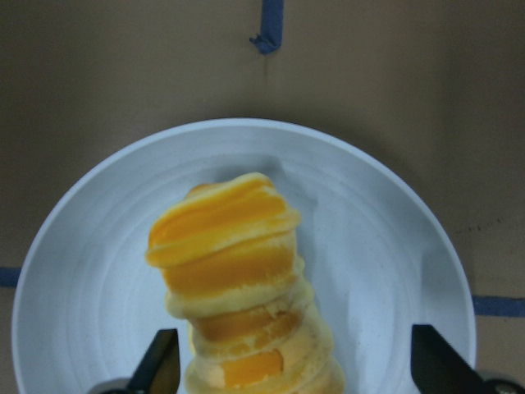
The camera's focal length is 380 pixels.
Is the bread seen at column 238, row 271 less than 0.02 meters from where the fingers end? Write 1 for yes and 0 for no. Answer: 0
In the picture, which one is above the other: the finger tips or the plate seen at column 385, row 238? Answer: The plate seen at column 385, row 238.
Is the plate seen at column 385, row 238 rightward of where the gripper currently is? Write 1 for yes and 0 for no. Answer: 1
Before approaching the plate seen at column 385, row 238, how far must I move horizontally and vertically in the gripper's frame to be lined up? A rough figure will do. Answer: 4 centimeters right, then 4 centimeters up.
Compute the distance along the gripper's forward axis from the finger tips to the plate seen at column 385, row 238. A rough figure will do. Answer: About 2 centimeters.
